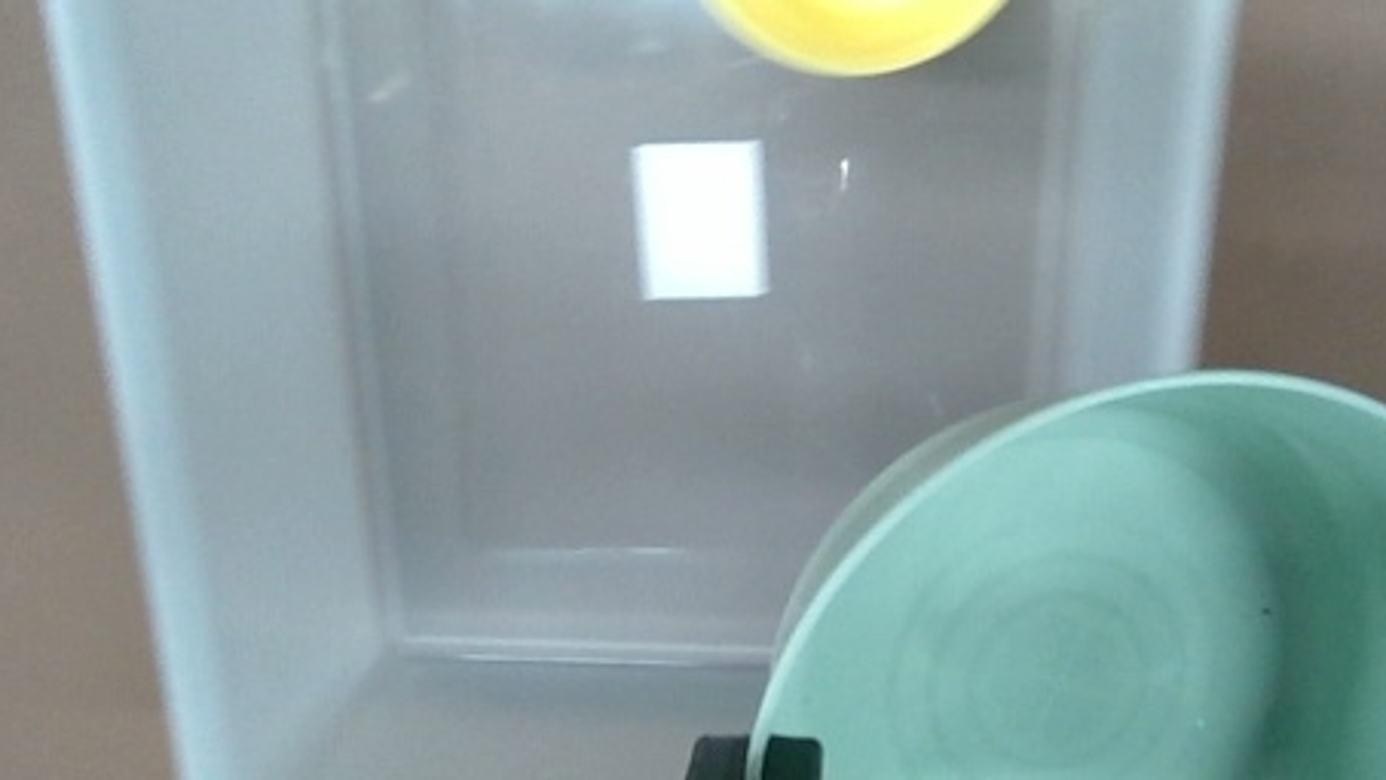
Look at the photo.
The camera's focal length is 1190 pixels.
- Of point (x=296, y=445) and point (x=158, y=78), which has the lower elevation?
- point (x=296, y=445)
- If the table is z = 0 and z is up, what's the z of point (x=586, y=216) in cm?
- around 0.0cm
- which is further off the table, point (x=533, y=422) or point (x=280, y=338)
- point (x=280, y=338)
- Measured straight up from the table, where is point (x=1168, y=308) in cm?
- around 9.4cm
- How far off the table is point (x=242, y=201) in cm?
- around 4.2cm
